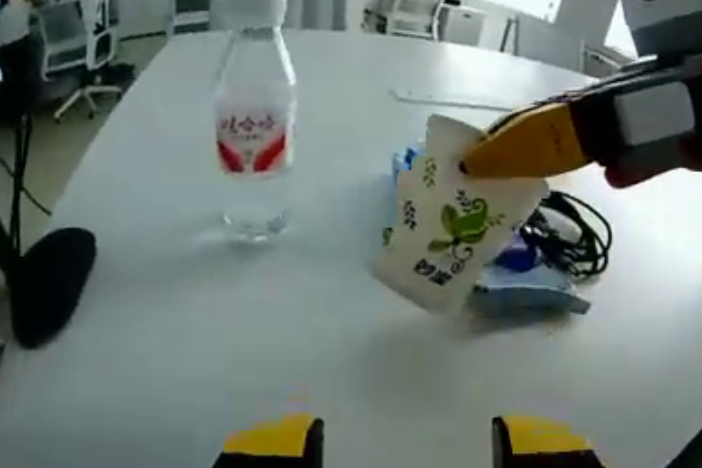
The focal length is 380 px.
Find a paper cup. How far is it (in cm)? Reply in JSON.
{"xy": [452, 230], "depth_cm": 16.8}
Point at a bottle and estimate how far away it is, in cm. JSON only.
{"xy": [255, 131], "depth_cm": 21.0}
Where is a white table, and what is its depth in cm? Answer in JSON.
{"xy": [181, 347], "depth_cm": 19.5}
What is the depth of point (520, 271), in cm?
30.1
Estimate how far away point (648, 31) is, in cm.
14.4
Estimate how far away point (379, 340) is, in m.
0.234
